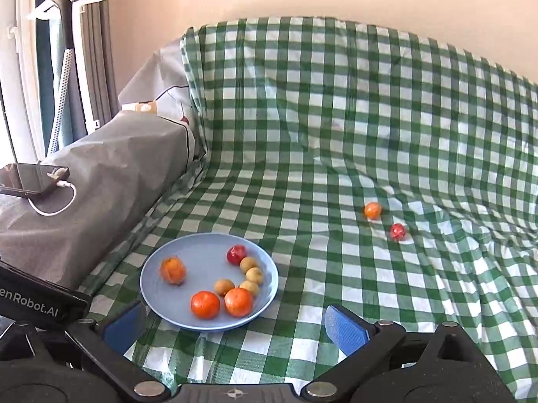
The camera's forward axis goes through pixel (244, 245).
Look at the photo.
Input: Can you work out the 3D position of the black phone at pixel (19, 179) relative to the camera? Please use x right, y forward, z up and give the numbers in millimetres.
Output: -334, 348, 86
